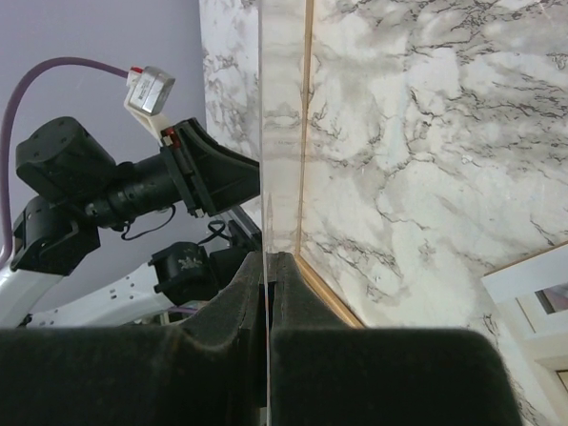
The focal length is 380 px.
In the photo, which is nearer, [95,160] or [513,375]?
[513,375]

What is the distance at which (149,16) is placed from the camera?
655 mm

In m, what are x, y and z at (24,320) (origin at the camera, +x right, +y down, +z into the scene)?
(-0.360, 0.149, 0.518)

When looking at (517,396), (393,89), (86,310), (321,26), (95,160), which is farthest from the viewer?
(86,310)

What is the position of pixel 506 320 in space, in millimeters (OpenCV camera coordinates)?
(128, 62, 211)

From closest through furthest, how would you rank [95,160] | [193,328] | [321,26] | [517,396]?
[193,328] < [517,396] < [321,26] < [95,160]

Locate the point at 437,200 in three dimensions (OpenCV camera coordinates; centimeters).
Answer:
(10.3, -0.8, 24.8)

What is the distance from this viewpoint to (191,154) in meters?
0.380

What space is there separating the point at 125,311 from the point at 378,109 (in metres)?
0.441

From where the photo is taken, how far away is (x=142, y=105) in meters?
0.350

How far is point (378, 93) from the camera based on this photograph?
279 mm

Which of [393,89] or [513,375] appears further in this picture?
[393,89]

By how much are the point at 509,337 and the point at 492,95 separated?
14.0 cm

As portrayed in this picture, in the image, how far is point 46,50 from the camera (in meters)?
0.611

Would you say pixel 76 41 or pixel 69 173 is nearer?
pixel 69 173

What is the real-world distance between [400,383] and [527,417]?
253 millimetres

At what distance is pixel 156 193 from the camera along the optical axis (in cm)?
39.3

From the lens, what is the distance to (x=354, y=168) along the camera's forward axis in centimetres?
32.5

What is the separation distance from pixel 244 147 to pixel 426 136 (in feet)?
1.167

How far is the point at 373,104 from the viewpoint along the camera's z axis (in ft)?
0.940

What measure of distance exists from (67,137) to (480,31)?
1.103ft

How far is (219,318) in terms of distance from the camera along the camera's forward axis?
8.1 centimetres

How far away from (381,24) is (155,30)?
54.1 centimetres
